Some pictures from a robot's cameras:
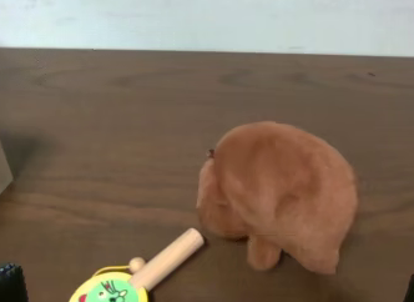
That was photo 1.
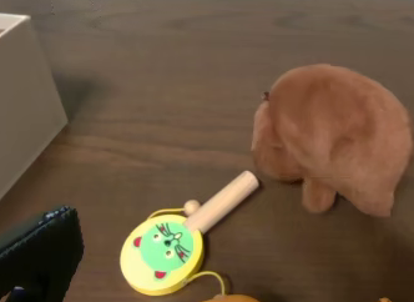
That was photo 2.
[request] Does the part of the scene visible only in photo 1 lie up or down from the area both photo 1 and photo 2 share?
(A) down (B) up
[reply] (B)
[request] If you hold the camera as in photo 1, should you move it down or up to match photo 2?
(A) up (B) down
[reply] (B)
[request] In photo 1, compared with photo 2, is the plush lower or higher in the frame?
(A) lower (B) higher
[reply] (A)
